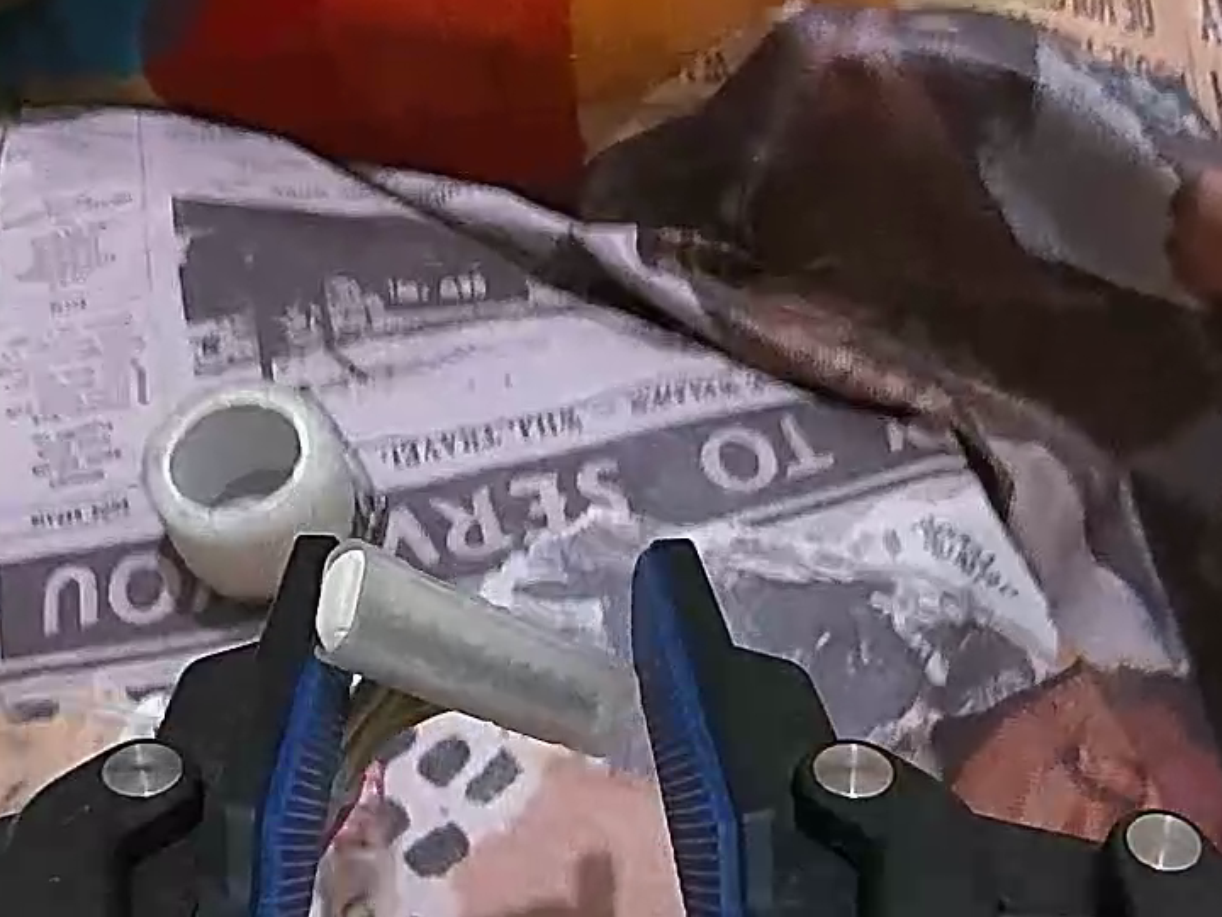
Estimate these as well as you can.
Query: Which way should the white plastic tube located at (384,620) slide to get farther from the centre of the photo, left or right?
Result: left
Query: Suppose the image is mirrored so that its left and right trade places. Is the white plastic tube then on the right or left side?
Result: right
